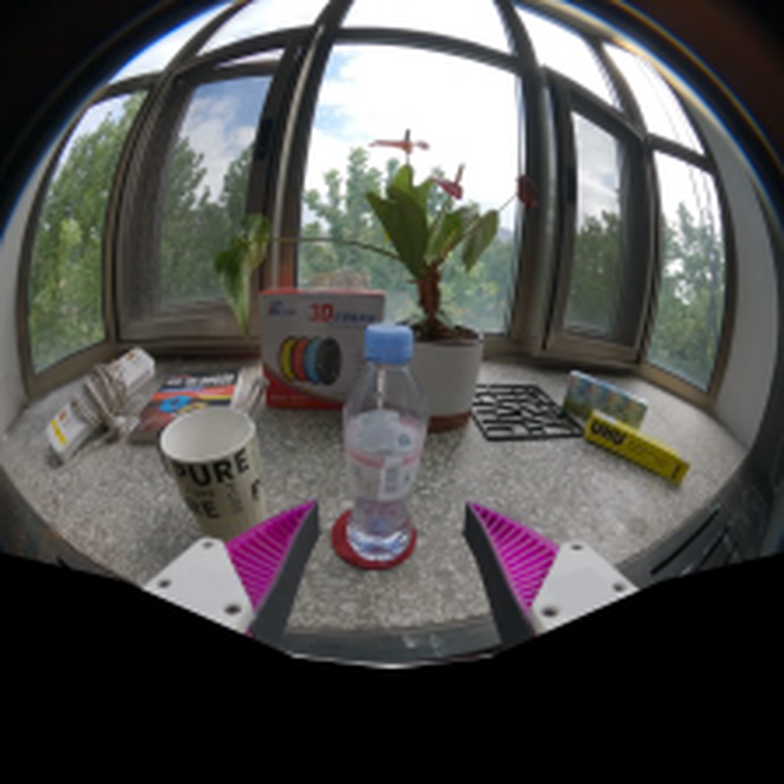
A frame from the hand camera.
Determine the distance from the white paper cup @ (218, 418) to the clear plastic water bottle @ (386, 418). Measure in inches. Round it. Approximately 7 in.
